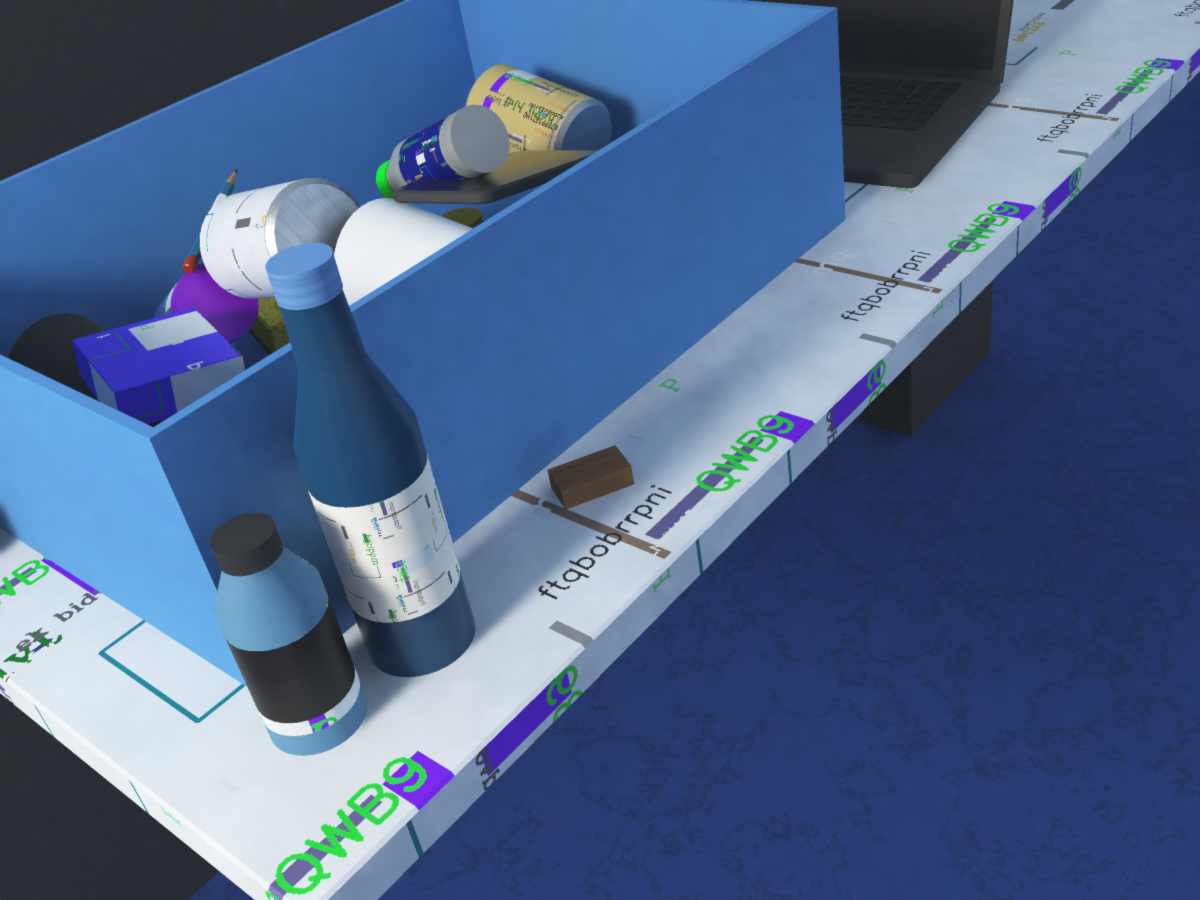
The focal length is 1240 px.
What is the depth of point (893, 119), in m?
1.117
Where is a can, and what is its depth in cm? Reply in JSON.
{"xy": [541, 111], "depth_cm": 101.3}
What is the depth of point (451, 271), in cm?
67.3
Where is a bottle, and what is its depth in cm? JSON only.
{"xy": [285, 638], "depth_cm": 57.3}
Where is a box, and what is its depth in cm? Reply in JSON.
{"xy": [156, 364], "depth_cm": 76.7}
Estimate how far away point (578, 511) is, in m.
0.743
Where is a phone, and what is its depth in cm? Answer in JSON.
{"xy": [495, 182], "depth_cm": 79.1}
